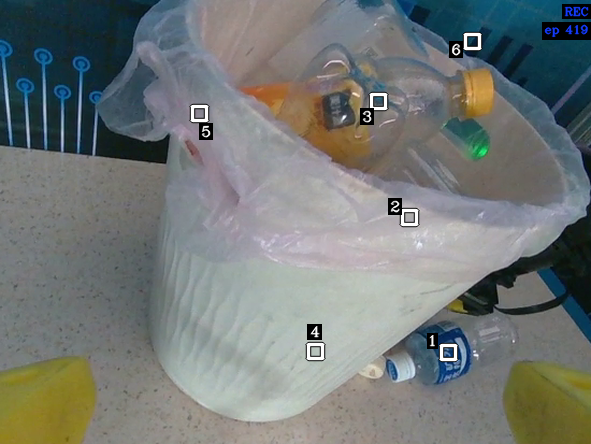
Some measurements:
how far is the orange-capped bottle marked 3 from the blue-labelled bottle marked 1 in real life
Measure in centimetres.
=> 32.0
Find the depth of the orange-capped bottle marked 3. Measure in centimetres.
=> 25.7
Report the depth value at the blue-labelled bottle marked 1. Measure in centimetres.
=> 46.0
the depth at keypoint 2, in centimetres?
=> 17.1
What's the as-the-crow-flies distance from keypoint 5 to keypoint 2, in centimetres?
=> 10.0
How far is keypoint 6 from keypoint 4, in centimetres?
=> 50.4
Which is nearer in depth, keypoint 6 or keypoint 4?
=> keypoint 4
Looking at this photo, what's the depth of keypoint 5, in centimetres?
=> 18.1
